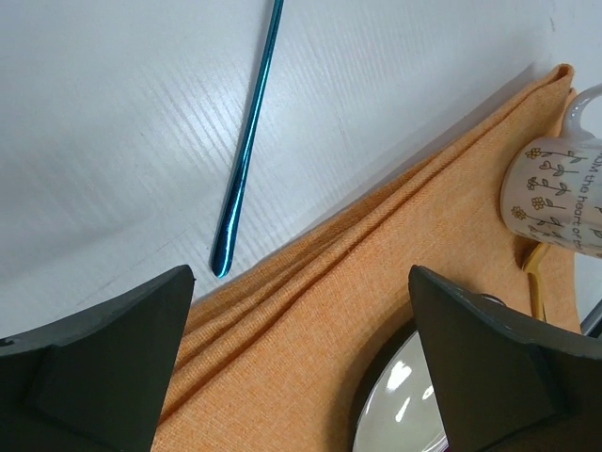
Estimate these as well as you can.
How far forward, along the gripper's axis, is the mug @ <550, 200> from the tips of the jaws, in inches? 4.3
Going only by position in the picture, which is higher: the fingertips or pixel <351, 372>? the fingertips
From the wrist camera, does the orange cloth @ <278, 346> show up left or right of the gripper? left
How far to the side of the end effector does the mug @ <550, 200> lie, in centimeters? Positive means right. +18.5
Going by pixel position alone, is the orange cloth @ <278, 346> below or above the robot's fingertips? below
